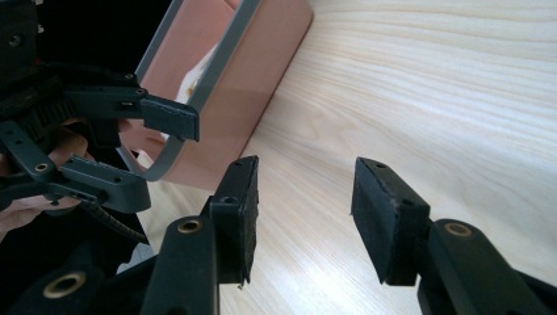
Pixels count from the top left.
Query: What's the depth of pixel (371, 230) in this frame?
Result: 8.7 cm
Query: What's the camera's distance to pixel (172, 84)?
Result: 42.3 cm
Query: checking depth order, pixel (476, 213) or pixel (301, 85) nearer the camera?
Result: pixel (476, 213)
